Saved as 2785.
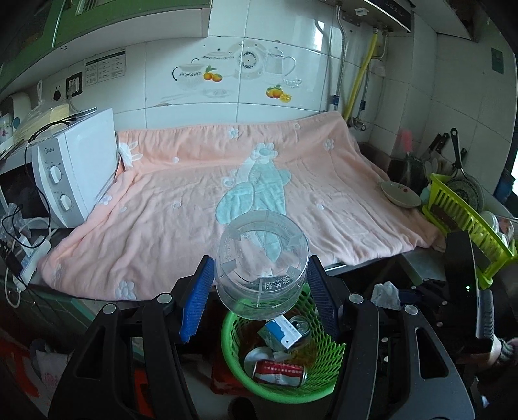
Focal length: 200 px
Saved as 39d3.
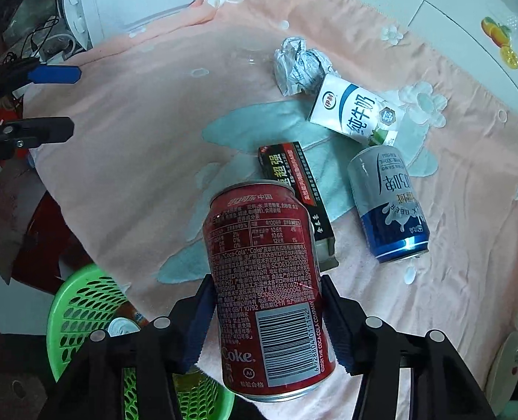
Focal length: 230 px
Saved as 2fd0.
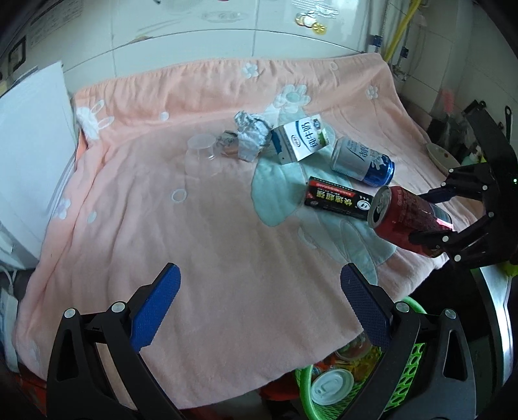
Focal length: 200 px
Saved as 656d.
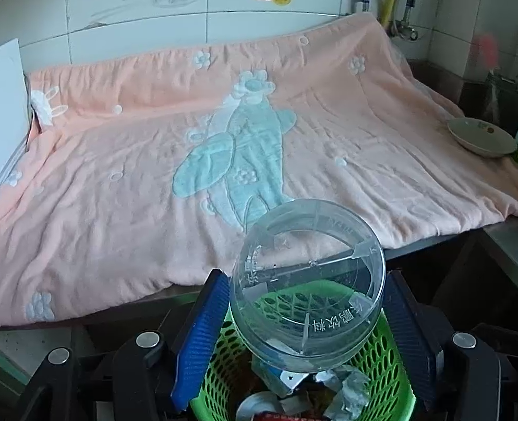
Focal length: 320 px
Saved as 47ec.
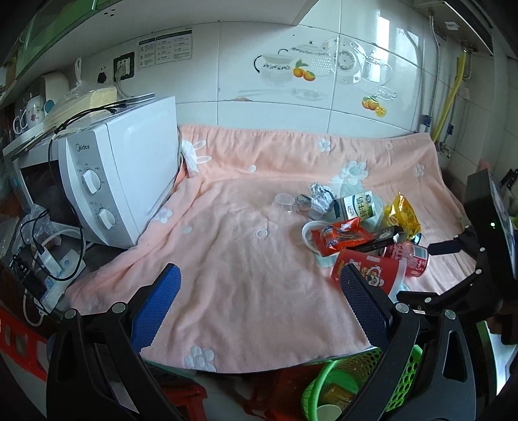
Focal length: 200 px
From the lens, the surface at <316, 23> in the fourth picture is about 68.3 centimeters away.
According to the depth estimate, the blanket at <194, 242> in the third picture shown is 22.5 centimeters from the camera.
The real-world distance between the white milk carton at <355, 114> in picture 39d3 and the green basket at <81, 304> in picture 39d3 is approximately 44.4 centimeters.
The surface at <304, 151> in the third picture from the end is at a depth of 31.3 centimeters.
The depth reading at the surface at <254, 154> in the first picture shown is 71.4 centimeters.
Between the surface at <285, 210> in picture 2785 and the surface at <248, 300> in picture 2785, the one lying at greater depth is the surface at <285, 210> in picture 2785.
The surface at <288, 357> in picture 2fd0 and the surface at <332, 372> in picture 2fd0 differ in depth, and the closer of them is the surface at <288, 357> in picture 2fd0.
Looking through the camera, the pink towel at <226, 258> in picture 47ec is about 34.0 centimeters away.
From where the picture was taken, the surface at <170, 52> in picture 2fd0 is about 29.8 centimeters away.
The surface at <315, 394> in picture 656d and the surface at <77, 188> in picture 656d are 48.7 centimeters apart.
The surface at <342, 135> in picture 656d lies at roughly 61.9 centimeters from the camera.
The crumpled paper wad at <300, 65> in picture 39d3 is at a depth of 23.4 centimeters.
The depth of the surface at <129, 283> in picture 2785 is 27.0 centimeters.
